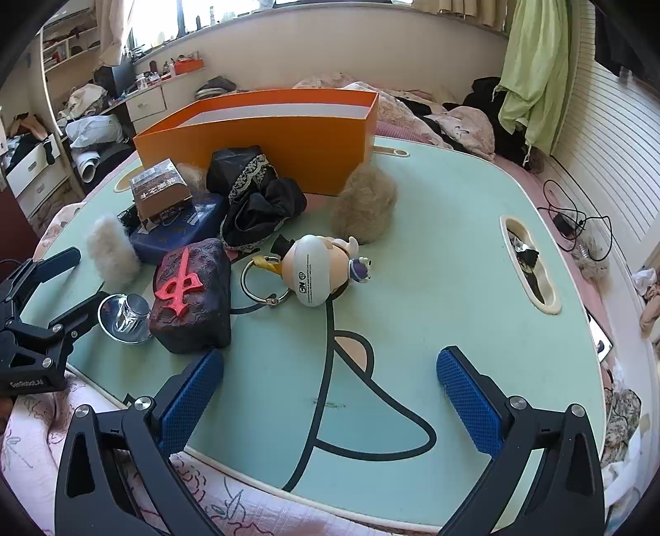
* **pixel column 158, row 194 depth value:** 5.1 inches
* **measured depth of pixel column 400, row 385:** 4.0 inches
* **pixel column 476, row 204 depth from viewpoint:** 7.6 inches
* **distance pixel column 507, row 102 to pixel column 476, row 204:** 32.4 inches
